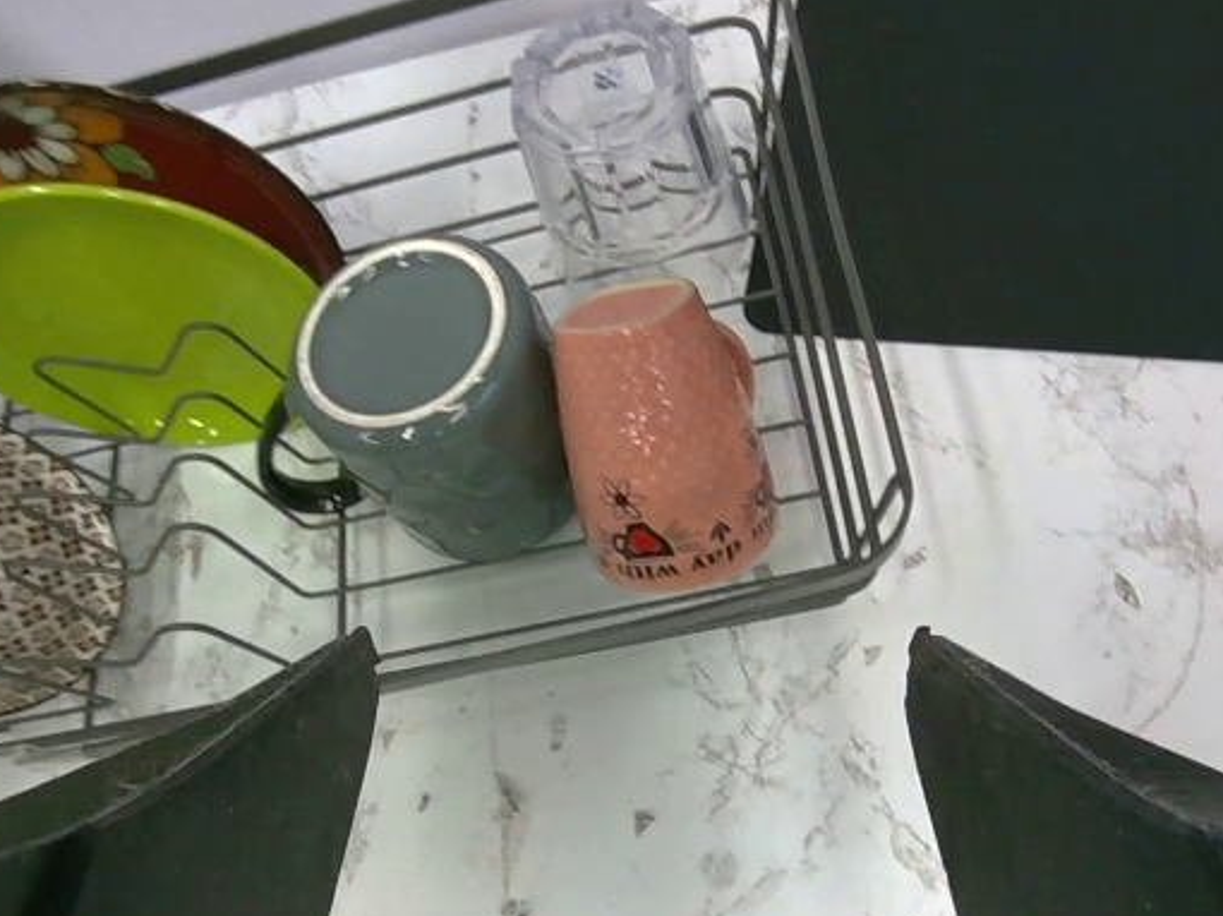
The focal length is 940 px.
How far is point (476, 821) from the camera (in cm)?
34.7
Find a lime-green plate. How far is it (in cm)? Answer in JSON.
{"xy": [22, 274], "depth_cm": 31.7}
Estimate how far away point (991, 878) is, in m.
0.113
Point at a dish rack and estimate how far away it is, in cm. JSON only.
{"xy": [241, 586], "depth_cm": 40.2}
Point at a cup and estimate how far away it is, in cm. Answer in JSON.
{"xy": [423, 370], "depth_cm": 28.9}
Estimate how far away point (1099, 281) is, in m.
0.376
